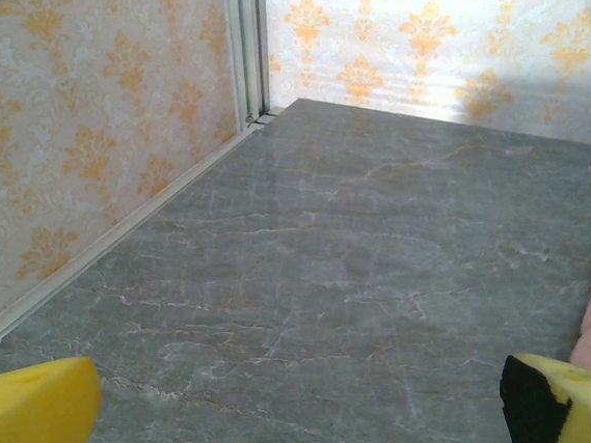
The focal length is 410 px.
[request] how far away is pixel (x=419, y=278) from the camera in this shot
[reply] 28 centimetres.
[request] Is pixel (x=420, y=366) less than 10 centimetres from the camera?
[reply] No.
[request] Estimate depth: pixel (x=507, y=118).
[reply] 46 centimetres.
